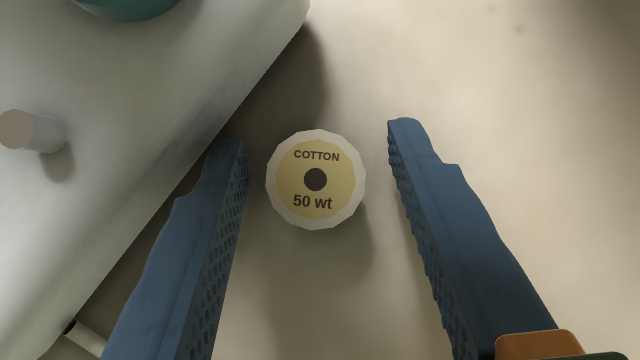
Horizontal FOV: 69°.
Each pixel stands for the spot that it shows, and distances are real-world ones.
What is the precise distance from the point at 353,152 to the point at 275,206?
0.098 ft

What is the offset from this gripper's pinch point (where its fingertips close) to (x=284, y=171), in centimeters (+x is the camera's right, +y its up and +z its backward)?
(-1.0, -0.8, 2.0)

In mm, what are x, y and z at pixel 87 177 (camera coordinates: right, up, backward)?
(-65, 1, -131)

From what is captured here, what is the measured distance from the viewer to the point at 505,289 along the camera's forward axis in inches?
3.35

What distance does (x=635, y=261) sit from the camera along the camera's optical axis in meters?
0.18

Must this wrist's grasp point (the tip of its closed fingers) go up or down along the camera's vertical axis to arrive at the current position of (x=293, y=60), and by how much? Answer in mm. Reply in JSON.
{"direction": "up", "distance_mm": 37}

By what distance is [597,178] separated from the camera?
0.18m

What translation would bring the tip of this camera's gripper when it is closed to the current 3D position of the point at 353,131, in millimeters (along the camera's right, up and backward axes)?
(14, 9, -19)

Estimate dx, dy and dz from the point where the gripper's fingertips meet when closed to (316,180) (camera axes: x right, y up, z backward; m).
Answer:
(0.000, -0.011, 0.021)

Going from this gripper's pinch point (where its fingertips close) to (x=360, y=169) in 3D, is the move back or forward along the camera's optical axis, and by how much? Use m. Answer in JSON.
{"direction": "back", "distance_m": 0.021}

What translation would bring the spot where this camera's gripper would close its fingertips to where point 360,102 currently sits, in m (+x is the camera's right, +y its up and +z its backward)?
(0.017, 0.020, -0.019)

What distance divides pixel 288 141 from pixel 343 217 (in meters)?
0.03

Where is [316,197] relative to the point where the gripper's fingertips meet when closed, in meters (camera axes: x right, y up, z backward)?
(0.000, -0.016, 0.021)

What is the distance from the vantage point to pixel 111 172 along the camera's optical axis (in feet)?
0.44

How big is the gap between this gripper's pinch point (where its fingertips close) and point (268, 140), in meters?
0.03

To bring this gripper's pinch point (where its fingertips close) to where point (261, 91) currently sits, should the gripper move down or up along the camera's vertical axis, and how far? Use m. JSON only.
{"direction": "up", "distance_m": 0.025}

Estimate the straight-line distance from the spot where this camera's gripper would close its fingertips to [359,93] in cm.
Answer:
3.5

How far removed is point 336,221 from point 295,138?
2.9 centimetres

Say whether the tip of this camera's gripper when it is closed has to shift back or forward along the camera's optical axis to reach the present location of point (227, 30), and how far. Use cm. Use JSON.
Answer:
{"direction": "back", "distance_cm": 3.5}

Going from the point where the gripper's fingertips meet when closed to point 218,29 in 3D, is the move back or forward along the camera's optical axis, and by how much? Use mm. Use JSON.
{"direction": "back", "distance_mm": 37}
